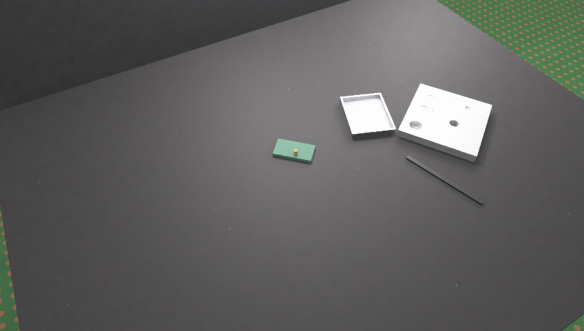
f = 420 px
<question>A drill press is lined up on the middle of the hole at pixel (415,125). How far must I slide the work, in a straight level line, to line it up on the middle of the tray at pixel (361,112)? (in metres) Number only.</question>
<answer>0.13</answer>
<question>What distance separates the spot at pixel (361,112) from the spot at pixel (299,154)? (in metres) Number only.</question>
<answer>0.22</answer>
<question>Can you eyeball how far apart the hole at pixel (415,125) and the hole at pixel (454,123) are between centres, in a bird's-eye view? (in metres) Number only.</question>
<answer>0.10</answer>
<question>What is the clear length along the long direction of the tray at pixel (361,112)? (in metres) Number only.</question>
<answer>0.13</answer>
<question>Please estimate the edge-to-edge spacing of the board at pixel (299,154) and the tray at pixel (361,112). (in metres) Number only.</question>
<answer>0.10</answer>
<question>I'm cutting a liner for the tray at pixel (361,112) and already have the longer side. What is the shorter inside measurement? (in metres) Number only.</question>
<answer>0.10</answer>
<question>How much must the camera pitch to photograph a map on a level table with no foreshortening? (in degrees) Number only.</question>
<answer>39</answer>
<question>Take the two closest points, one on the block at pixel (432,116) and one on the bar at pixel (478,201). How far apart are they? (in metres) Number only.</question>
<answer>0.05</answer>
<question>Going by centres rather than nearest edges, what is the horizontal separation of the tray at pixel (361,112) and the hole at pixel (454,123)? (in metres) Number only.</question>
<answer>0.22</answer>
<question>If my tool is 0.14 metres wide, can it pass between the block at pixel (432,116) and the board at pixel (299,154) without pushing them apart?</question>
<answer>Yes</answer>
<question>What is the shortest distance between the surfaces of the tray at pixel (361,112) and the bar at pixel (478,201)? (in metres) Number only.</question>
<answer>0.08</answer>
